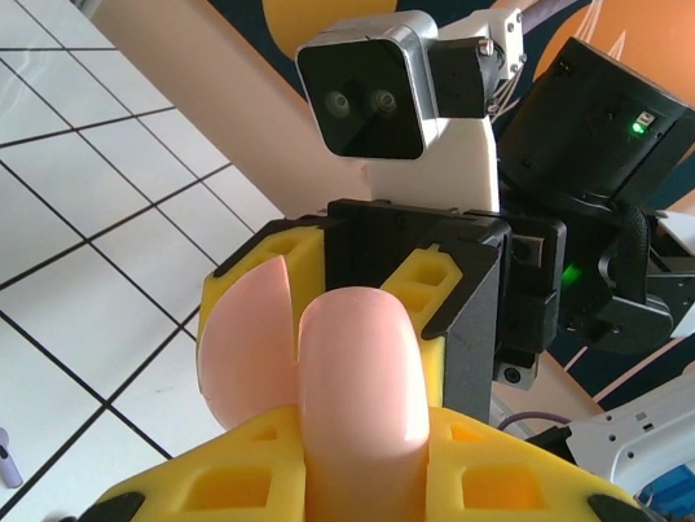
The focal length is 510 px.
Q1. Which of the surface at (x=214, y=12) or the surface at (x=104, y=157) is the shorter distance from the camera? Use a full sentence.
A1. Depth-wise, of the surface at (x=214, y=12) and the surface at (x=104, y=157), the nearer is the surface at (x=104, y=157).

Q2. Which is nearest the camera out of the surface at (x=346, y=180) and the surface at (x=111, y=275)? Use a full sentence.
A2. Of the surface at (x=346, y=180) and the surface at (x=111, y=275), the one in front from the camera's view is the surface at (x=111, y=275).

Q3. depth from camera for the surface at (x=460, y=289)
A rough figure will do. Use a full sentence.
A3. The distance from the camera to the surface at (x=460, y=289) is 5 in.

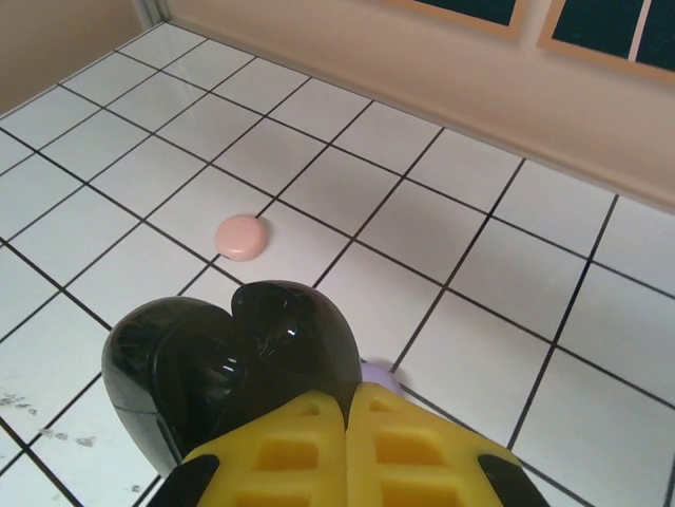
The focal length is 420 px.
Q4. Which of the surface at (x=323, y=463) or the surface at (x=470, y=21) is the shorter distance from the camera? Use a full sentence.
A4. Depth-wise, of the surface at (x=323, y=463) and the surface at (x=470, y=21), the nearer is the surface at (x=323, y=463).

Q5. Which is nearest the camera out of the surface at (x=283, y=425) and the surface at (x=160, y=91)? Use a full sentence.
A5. Of the surface at (x=283, y=425) and the surface at (x=160, y=91), the one in front from the camera's view is the surface at (x=283, y=425).

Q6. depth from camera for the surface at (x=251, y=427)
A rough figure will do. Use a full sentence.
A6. The distance from the camera to the surface at (x=251, y=427) is 3 in.

